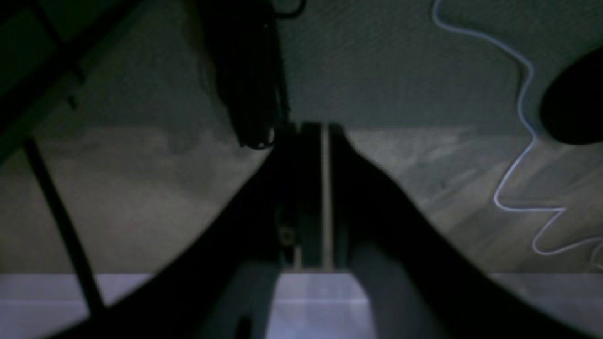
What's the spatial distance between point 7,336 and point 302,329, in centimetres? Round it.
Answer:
83 centimetres
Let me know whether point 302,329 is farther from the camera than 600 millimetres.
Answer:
yes
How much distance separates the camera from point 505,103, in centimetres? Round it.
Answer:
68 centimetres
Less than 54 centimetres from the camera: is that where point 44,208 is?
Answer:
no
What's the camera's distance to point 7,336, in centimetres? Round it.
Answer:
99 centimetres
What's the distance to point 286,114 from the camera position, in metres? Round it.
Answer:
0.67 metres
